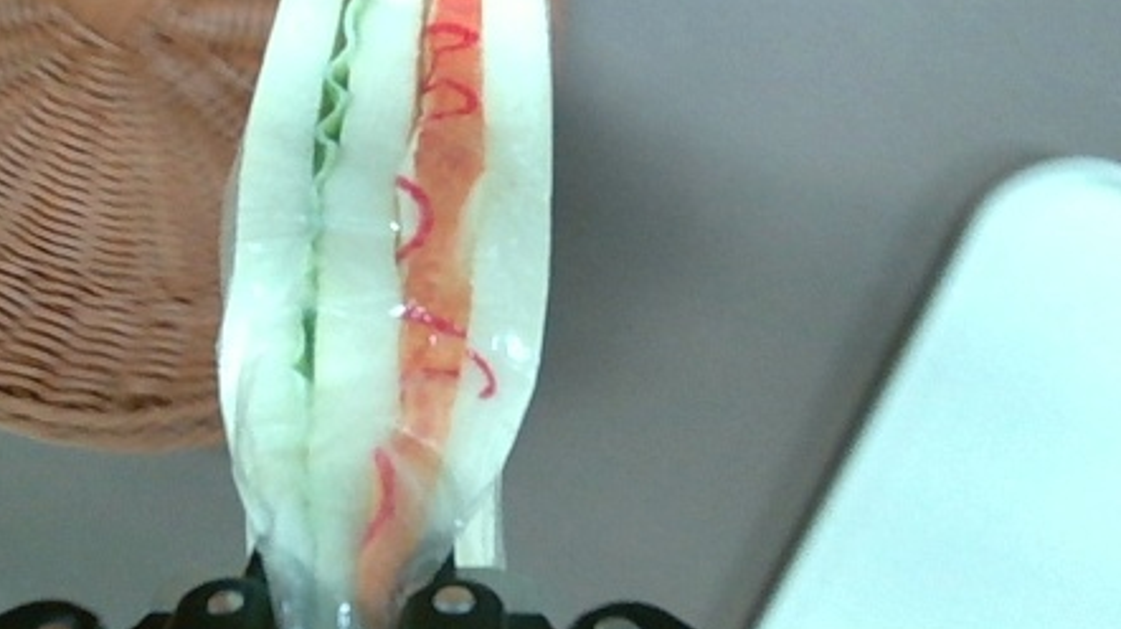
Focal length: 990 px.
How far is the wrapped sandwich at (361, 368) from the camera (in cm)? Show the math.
Real size ≈ 4.6 cm
Opposite edges: (218, 364), (535, 374)
Apparent size = √((535 − 218)² + (374 − 364)²) = 317 px
Distance = focal length × real size / apparent size = 990 × 4.6 / 317 = 14.4 cm
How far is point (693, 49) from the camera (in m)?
0.327
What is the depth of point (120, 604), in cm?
41.1
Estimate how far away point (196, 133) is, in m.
0.341
